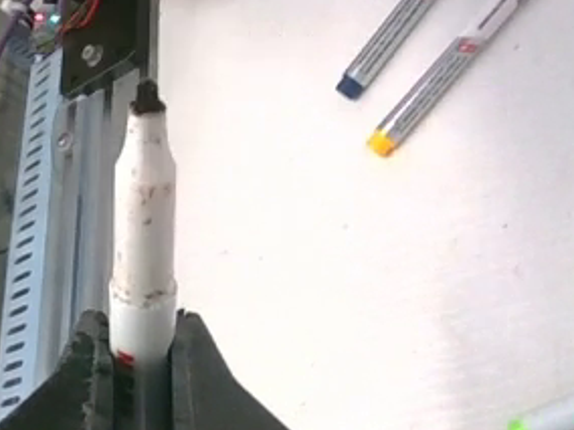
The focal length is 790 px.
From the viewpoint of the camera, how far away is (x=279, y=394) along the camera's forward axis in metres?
0.315

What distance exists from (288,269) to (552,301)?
0.353 ft

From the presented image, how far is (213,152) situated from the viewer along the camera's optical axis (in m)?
0.389

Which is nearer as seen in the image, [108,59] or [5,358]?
[5,358]

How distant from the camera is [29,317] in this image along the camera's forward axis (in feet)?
1.410

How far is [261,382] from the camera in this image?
12.68 inches

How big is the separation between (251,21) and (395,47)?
94mm

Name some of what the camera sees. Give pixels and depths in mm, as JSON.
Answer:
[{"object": "white pen barrel", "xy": [146, 221], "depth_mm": 102}]

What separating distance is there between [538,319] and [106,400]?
200 millimetres

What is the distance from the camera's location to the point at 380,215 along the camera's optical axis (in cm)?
31.9

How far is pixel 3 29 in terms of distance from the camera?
0.590 m

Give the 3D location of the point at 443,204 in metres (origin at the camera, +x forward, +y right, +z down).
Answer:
(0.305, 0.057, -0.004)

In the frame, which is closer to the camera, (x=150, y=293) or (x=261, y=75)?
(x=150, y=293)

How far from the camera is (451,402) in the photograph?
275mm

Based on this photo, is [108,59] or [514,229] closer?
[514,229]

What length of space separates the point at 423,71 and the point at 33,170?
263mm

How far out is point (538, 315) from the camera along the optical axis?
27.1 centimetres

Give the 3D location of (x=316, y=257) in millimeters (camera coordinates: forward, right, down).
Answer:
(330, 11, 17)
